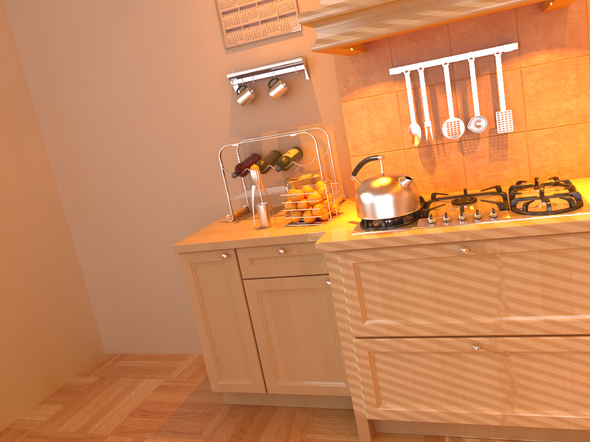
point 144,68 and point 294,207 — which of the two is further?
point 144,68

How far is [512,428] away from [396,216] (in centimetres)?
93

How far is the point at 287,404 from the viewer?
8.02 ft

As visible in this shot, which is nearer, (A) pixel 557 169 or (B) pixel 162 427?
(A) pixel 557 169

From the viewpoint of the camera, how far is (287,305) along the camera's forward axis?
86.8 inches

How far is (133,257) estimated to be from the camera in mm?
3175

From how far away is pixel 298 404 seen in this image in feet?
7.94

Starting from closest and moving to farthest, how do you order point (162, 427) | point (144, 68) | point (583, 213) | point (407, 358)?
point (583, 213) < point (407, 358) < point (162, 427) < point (144, 68)

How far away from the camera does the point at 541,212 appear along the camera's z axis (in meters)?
1.67

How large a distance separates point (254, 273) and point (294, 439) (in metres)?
0.73

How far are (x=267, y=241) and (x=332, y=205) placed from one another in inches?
12.9

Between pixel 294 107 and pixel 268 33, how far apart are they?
379mm

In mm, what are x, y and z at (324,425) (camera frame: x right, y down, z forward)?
(131, 903, 2252)

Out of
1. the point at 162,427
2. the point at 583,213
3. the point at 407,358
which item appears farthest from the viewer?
the point at 162,427

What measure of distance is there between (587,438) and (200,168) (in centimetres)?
217

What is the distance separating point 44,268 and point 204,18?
175 centimetres

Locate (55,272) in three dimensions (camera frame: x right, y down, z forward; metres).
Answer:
(-1.48, 0.32, 3.15)

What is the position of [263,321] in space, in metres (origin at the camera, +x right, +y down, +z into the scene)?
(-0.14, 0.44, 2.26)

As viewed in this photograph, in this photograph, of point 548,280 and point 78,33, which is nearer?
point 548,280

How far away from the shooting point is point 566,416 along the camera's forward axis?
1758mm

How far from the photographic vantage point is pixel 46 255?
311 cm

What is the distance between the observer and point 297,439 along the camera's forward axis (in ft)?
7.18

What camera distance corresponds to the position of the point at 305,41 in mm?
2463
